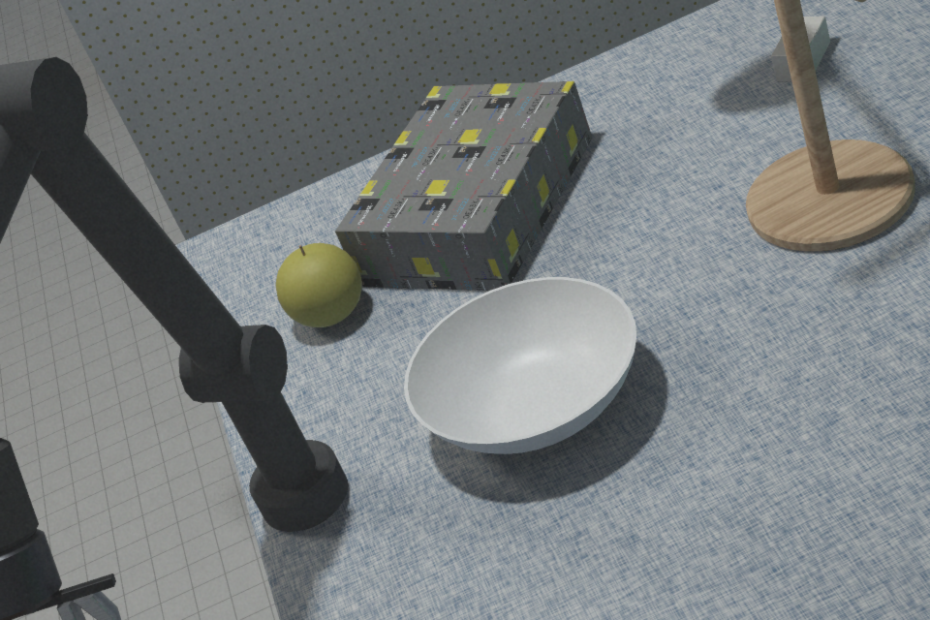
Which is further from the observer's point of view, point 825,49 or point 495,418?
point 825,49

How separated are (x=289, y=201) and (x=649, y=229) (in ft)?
1.317

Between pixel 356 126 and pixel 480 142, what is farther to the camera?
pixel 356 126

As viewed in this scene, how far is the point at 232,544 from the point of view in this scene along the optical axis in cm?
268.4

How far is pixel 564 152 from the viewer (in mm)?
1488

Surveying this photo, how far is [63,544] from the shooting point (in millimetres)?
2820

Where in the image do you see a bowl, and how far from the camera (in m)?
(522,365), 1.311 m

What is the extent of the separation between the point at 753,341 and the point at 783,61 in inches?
14.03

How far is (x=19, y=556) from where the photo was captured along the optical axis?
0.945 metres

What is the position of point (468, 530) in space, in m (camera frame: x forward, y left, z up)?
(1.195, -0.002, -0.162)

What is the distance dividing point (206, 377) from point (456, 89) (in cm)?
49.9

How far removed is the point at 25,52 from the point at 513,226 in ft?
11.069

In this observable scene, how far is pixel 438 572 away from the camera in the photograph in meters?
1.173

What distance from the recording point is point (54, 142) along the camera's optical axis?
96.4 centimetres

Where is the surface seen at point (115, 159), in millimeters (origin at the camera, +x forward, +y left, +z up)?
(3839, 823, 355)

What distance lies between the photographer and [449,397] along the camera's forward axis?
4.228ft

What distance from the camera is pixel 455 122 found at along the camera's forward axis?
1510 millimetres

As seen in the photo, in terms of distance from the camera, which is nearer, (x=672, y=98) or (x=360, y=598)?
(x=360, y=598)
